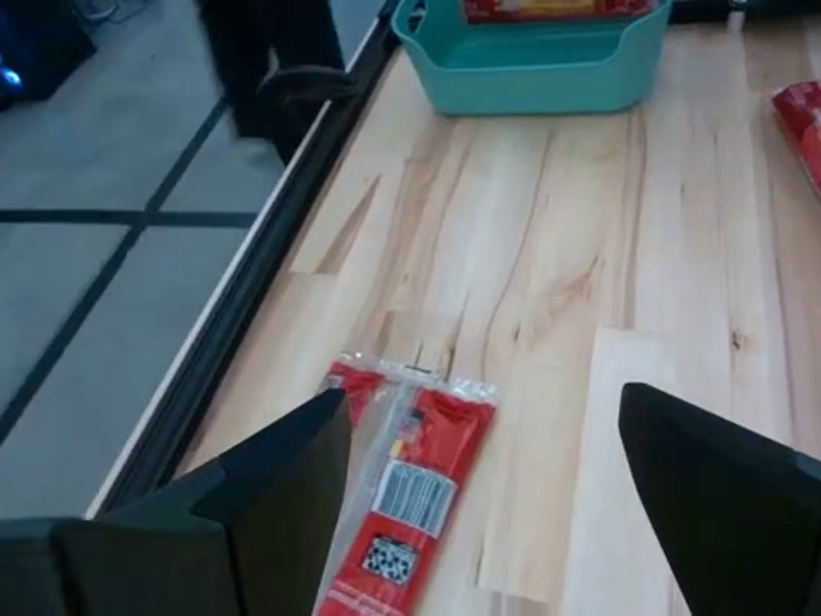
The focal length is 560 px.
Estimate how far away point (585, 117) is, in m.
0.431
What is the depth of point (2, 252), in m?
2.090
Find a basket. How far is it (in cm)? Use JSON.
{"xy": [548, 67], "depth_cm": 39.9}
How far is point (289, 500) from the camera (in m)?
0.075
